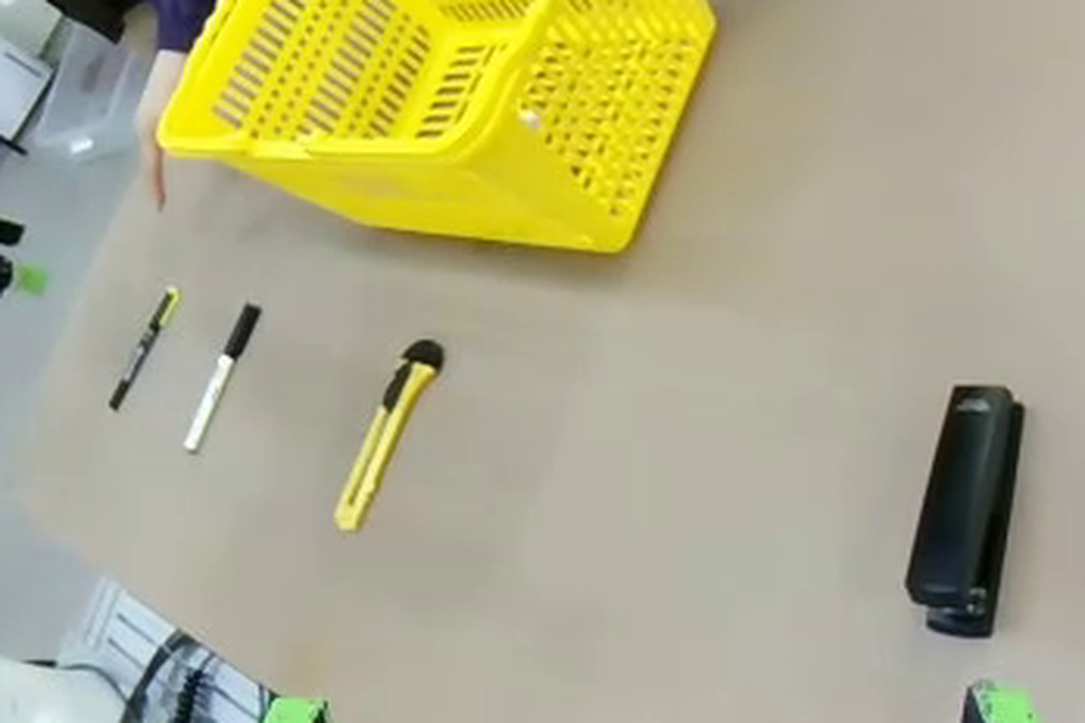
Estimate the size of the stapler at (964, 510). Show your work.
True size ~ 12.2 cm
Opposite edges: (944, 634), (985, 385)
Apparent size = sqrt((985 - 944)**2 + (634 - 385)**2) = 252 px
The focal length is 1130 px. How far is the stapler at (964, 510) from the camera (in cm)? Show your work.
Distance = focal length * true size / apparent size = 1130 * 12.2 / 252 = 54.7 cm
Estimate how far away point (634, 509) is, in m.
0.655
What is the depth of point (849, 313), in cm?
62.9
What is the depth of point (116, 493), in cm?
95.7
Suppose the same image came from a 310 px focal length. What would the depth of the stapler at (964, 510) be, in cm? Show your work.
Distance = focal length * true size / apparent size = 310 * 12.2 / 252 = 15.0 cm
